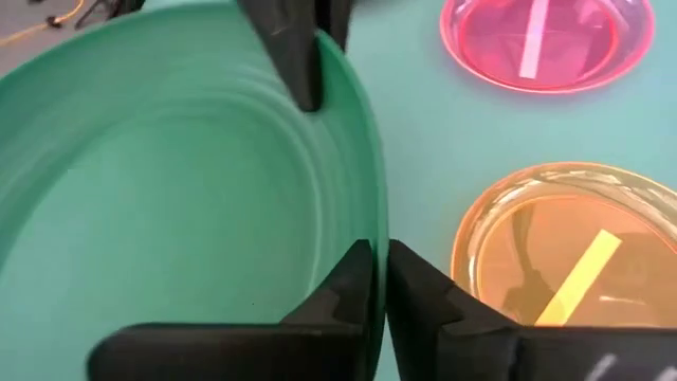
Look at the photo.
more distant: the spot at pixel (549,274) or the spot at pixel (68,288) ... The spot at pixel (549,274)
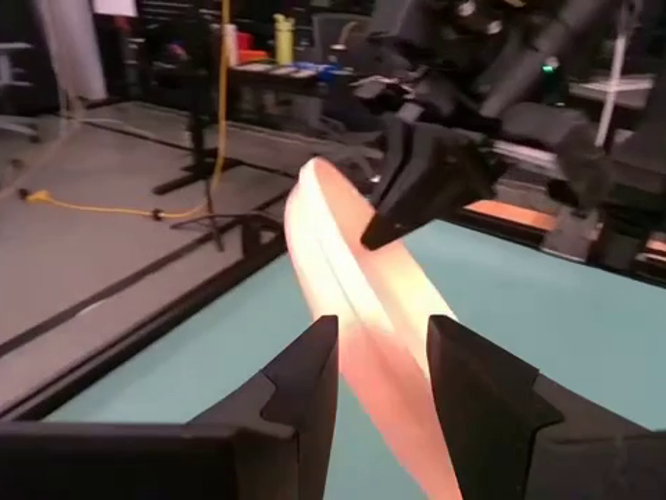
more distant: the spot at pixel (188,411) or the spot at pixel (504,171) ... The spot at pixel (188,411)
